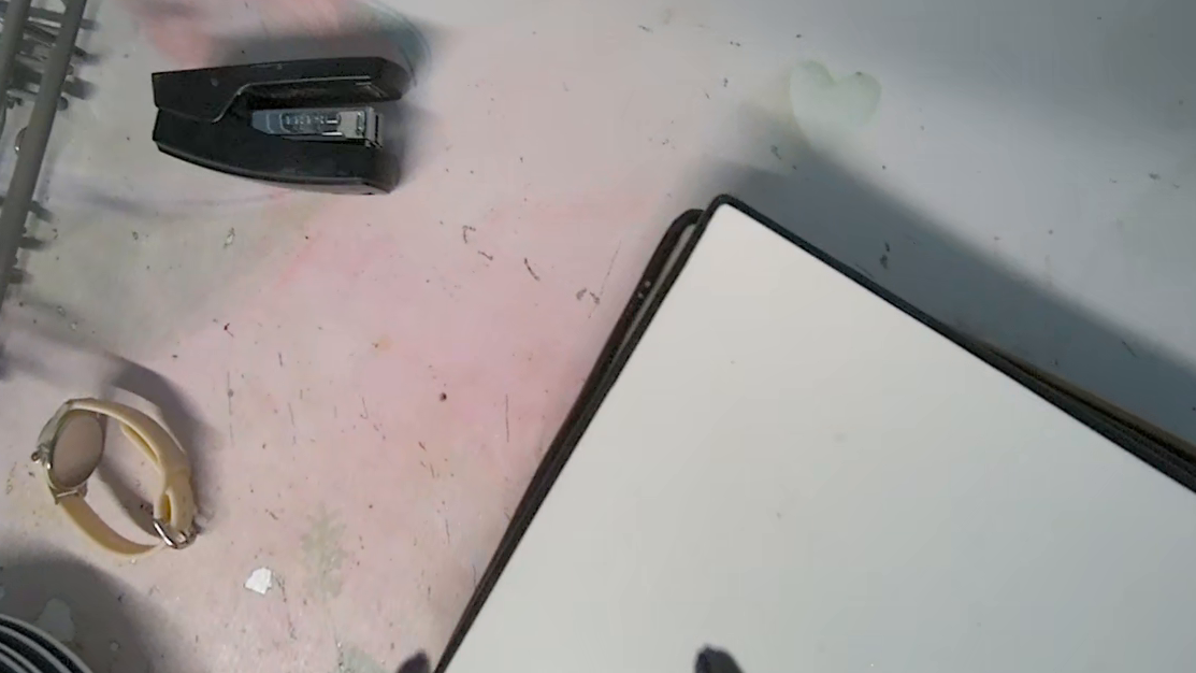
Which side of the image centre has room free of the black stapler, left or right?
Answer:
right
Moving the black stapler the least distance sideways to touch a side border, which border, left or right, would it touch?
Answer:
left
